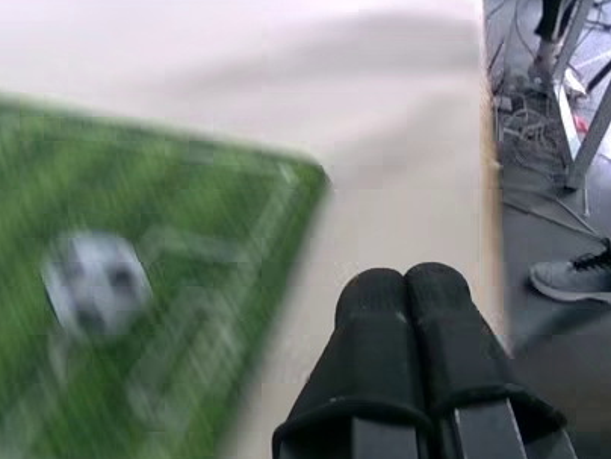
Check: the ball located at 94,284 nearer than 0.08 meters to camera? No.
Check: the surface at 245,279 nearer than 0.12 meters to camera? No.
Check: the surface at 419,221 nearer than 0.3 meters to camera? Yes.
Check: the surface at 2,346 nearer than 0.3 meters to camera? Yes.
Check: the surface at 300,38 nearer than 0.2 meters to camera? No.
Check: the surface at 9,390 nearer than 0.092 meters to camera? No.
